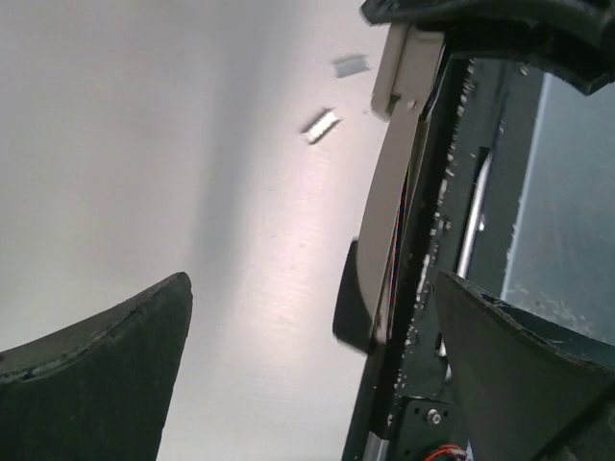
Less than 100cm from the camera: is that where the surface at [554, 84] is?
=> yes
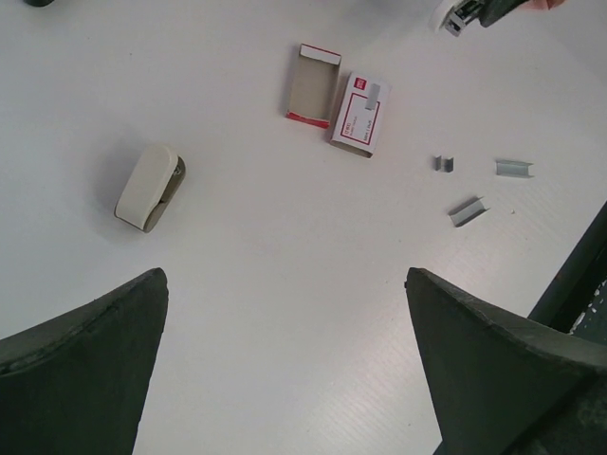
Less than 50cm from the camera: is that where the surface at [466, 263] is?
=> yes
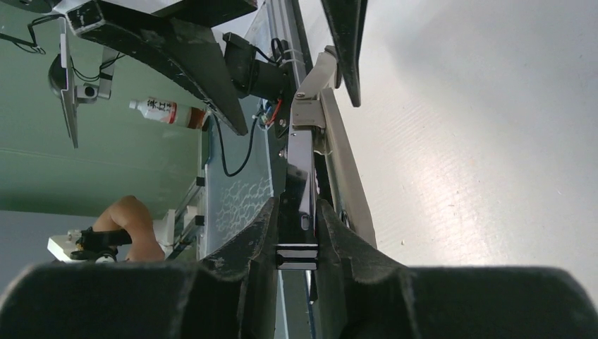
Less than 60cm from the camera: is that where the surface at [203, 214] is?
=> no
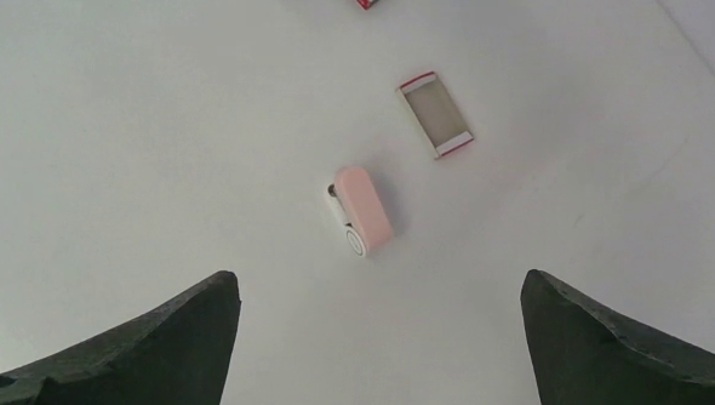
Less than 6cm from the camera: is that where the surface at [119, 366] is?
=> no
